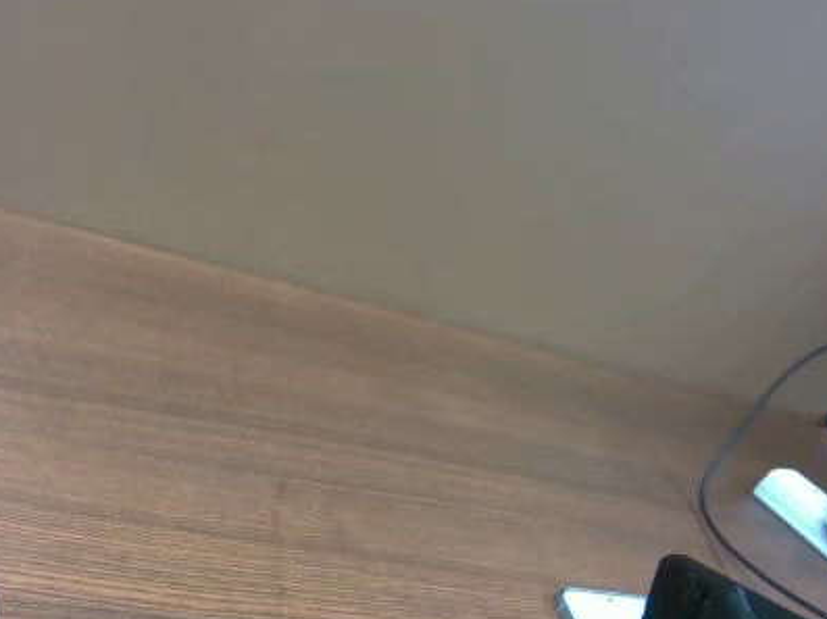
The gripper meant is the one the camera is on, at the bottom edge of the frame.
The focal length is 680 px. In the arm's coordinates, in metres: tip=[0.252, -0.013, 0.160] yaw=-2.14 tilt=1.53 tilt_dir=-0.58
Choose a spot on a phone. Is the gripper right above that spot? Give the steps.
Phone: at (600, 613)
Spot straight below the gripper: below the picture
Error right in the picture ≈ 0.221 m
Error up in the picture ≈ 0.191 m
Picture right, in the arm's axes = (cos(yaw), sin(yaw)) = (cos(-2.14), sin(-2.14)) = (-0.539, -0.842)
Picture up, in the arm's axes = (-sin(yaw), cos(yaw)) = (0.842, -0.539)
Move = error right * picture right + error up * picture up = 0.221 * (-0.539, -0.842) + 0.191 * (0.842, -0.539) = (0.042, -0.289) m
Target = tip + move = (0.252, -0.013) + (0.042, -0.289) = (0.294, -0.302) m
Distance to move = sqrt(0.042^2 + (-0.289)^2) = 0.292 m
Lined up (within 0.02 m)? 0.292 >= 0.02, so no
